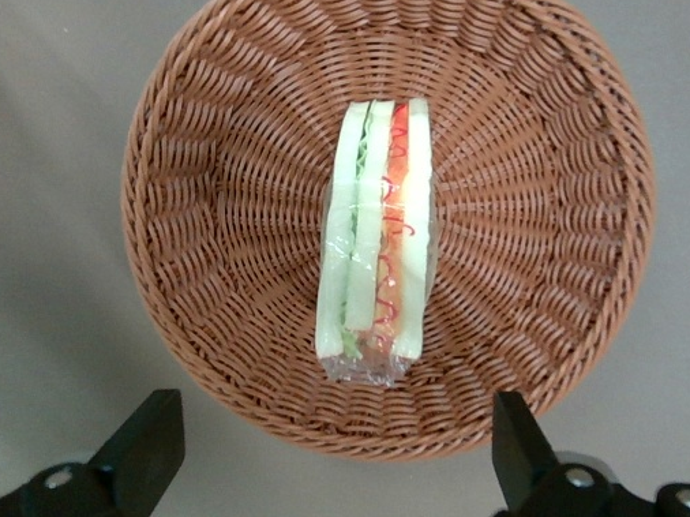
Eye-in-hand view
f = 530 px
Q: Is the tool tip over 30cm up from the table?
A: Nope
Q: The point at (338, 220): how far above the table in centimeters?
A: 8.9cm
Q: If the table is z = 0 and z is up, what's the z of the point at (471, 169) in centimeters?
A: 1.9cm
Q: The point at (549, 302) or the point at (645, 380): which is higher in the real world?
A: The point at (549, 302)
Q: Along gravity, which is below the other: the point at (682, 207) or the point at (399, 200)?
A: The point at (682, 207)
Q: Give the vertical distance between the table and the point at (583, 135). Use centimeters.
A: 3.4cm
